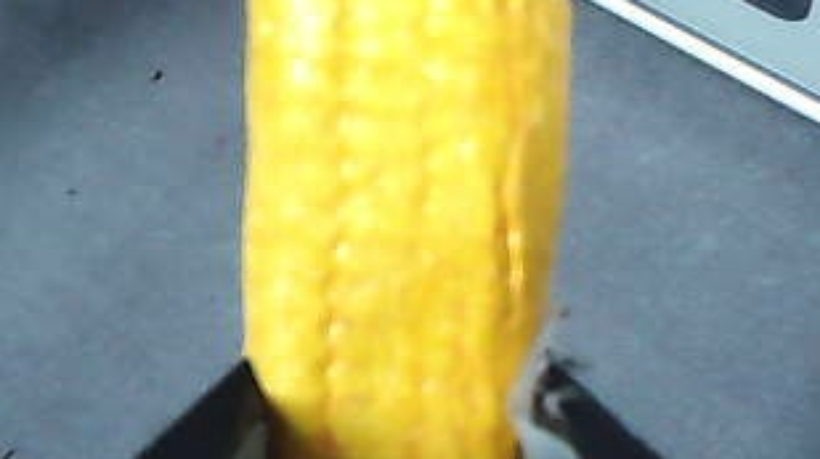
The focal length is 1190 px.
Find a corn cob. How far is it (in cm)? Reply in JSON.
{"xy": [407, 195], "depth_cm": 11.2}
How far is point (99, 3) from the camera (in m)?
0.51
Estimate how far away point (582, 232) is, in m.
0.44
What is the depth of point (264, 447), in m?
0.11
